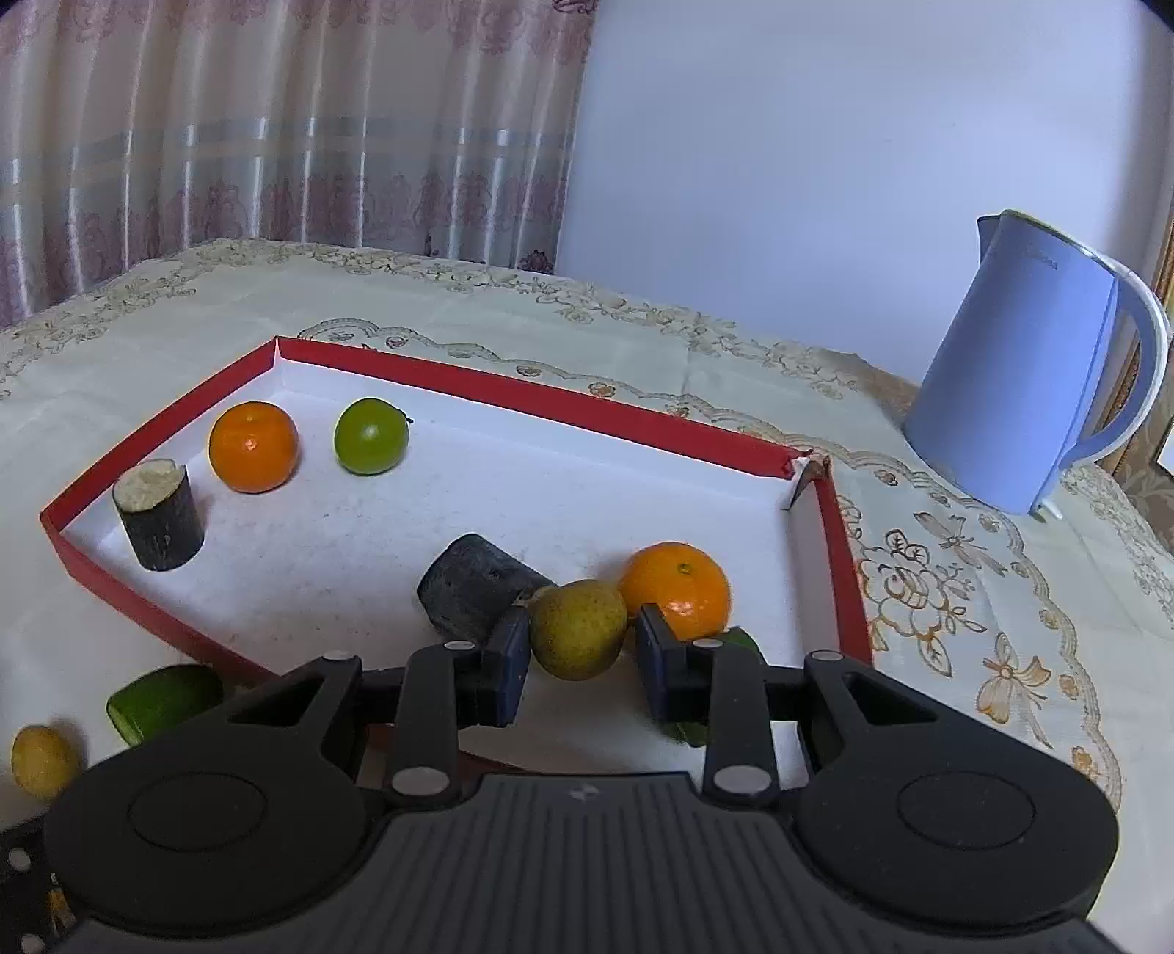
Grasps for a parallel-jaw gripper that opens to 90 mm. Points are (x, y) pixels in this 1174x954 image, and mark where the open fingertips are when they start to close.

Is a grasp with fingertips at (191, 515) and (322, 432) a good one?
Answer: No

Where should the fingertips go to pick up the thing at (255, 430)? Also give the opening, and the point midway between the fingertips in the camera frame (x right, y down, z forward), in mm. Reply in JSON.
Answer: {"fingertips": [[194, 486], [322, 455]], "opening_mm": 65, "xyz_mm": [-148, -8, 219]}

